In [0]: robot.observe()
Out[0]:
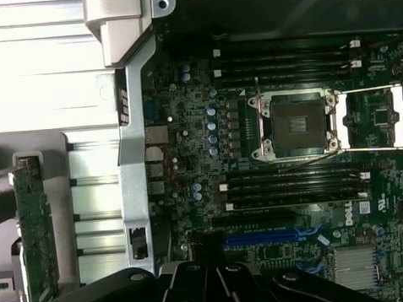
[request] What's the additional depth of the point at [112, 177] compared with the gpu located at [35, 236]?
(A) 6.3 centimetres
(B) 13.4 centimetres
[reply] A
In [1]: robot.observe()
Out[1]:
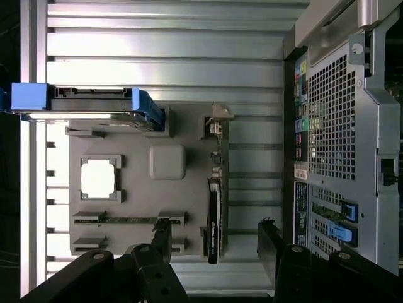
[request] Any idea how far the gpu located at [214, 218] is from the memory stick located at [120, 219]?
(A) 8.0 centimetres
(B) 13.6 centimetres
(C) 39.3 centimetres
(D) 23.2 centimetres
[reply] B
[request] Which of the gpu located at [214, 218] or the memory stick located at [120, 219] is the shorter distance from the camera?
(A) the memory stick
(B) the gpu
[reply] B
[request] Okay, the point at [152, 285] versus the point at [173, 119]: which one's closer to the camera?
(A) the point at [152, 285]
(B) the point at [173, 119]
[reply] A
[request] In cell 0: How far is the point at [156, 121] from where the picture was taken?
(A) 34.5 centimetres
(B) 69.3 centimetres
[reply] A
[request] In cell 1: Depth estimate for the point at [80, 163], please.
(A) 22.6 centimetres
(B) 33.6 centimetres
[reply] B
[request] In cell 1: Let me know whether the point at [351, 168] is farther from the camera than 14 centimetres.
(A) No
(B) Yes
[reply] B
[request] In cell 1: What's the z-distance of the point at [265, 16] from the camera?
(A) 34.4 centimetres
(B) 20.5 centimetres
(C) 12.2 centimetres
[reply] A
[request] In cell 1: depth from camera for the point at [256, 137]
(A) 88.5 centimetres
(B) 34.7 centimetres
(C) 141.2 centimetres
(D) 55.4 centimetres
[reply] B
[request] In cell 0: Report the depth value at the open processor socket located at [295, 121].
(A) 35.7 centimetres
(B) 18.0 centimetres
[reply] A
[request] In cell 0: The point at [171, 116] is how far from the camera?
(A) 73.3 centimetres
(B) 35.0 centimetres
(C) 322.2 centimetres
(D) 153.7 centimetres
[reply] B
